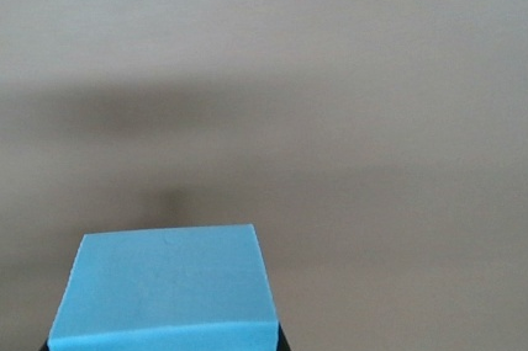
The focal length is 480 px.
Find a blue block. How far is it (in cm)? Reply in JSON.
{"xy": [163, 336], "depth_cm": 12.5}
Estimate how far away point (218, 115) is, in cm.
26.3
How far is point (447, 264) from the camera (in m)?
0.307
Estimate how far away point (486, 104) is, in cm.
28.3
